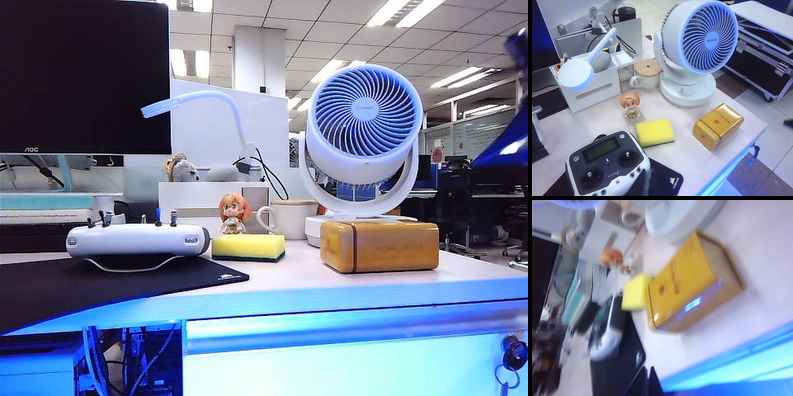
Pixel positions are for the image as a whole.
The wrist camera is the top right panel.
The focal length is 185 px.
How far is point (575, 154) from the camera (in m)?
0.46
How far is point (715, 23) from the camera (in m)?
0.49
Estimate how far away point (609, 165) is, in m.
0.43
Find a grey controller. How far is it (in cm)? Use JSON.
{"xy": [607, 165], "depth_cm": 42.9}
